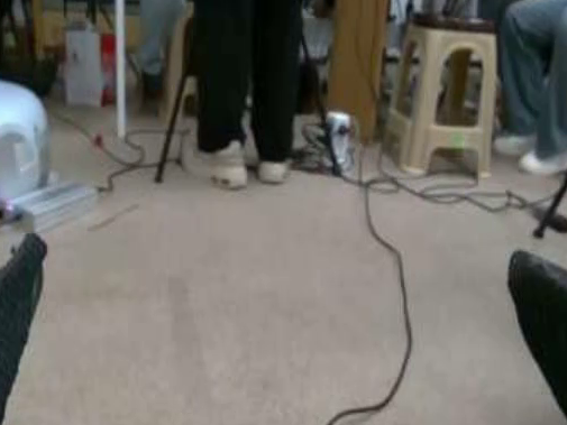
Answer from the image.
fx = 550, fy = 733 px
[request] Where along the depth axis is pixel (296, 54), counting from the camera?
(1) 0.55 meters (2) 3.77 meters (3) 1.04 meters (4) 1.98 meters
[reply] 4
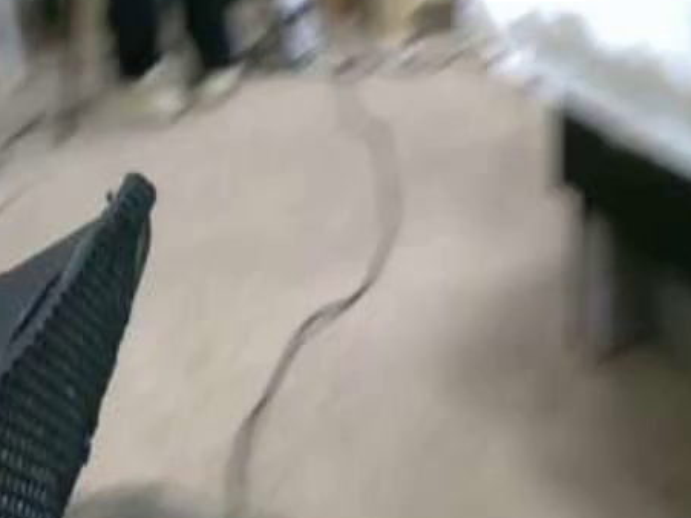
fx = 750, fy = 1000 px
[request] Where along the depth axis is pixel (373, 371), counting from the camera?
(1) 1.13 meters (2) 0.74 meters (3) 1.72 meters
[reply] 1
